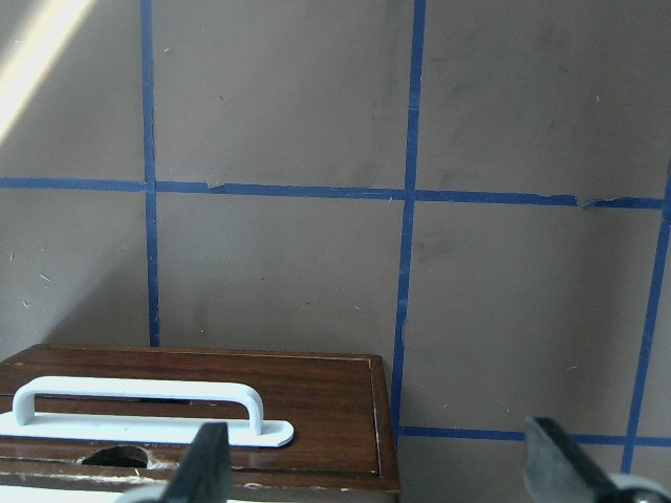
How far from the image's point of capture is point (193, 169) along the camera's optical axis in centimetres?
45.2

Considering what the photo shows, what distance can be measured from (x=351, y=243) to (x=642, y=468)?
0.37 m

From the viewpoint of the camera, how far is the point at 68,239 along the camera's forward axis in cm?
46.9

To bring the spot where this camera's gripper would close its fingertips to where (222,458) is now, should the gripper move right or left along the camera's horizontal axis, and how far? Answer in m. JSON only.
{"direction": "left", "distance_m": 0.044}

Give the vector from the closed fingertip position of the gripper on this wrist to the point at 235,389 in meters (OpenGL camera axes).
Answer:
(-0.079, -0.031, -0.159)

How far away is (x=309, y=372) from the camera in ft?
1.42

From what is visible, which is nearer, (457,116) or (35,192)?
(457,116)

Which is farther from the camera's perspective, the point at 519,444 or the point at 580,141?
the point at 519,444

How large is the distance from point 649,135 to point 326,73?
29.2 centimetres

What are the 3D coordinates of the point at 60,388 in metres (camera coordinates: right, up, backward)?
(-0.181, -0.088, -0.318)

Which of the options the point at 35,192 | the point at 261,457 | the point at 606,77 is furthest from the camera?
the point at 35,192

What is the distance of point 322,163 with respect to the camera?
0.45 metres

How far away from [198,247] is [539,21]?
0.36 m

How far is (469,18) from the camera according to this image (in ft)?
1.37

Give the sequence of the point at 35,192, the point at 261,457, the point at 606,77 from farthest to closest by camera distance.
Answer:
the point at 35,192 > the point at 606,77 > the point at 261,457

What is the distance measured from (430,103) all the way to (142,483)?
0.36 meters

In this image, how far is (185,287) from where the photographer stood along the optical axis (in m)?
0.47

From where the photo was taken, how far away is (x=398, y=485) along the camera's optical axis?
28.0 centimetres

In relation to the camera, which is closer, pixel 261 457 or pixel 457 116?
pixel 261 457

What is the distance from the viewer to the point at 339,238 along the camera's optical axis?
458mm

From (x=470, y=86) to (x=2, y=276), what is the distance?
48.1cm

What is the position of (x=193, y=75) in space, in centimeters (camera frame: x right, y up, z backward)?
(-12.9, 15.9, -43.6)

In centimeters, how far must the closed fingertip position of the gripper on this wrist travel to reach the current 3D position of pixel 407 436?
35.9

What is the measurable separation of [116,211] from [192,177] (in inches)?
3.18

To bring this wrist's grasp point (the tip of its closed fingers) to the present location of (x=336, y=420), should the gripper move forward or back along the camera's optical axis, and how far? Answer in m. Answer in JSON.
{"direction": "forward", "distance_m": 0.195}

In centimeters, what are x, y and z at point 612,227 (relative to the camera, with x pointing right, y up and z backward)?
(25.3, 2.3, -44.6)

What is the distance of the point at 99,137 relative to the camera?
1.476 ft
